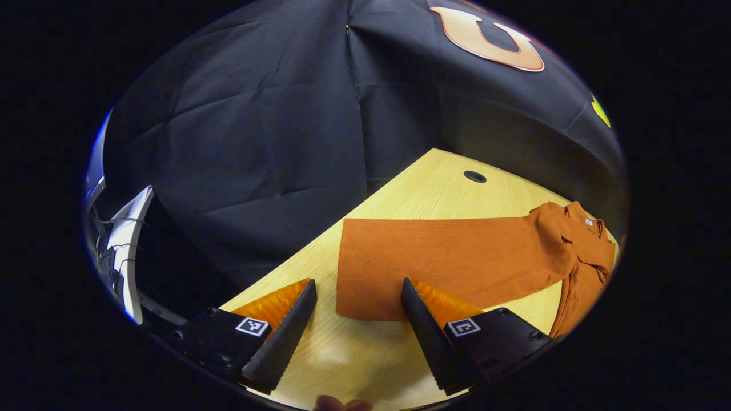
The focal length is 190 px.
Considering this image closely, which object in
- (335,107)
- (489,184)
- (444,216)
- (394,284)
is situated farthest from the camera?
(335,107)

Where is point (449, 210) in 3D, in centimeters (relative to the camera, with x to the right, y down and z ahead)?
(12.0, 0.1, 23.3)

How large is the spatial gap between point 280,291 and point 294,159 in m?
0.445

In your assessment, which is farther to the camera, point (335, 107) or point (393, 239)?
point (335, 107)

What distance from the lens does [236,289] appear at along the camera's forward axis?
0.628 m

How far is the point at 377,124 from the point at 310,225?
0.423 m

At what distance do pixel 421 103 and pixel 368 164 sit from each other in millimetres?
266

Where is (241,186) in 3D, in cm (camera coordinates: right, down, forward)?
(-35.5, -7.6, 44.3)

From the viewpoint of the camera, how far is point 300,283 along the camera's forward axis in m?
0.128

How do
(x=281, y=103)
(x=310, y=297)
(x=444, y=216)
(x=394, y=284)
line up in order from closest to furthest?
1. (x=310, y=297)
2. (x=394, y=284)
3. (x=444, y=216)
4. (x=281, y=103)

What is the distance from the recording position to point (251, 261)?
58.1 cm

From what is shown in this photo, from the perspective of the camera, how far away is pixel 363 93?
1.390 ft

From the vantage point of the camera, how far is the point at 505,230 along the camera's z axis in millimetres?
191

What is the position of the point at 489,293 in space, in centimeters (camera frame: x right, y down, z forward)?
(11.9, 8.9, 12.3)

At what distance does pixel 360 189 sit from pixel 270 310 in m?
0.516

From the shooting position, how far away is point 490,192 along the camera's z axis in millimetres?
280

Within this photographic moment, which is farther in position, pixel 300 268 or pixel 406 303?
pixel 300 268

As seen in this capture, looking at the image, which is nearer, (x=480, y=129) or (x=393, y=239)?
(x=393, y=239)

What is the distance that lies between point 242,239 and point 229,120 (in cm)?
43.6

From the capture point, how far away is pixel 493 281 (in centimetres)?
13.3

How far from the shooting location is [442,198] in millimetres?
258

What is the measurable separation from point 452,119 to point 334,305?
51.1 cm

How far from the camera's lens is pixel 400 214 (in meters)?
0.223
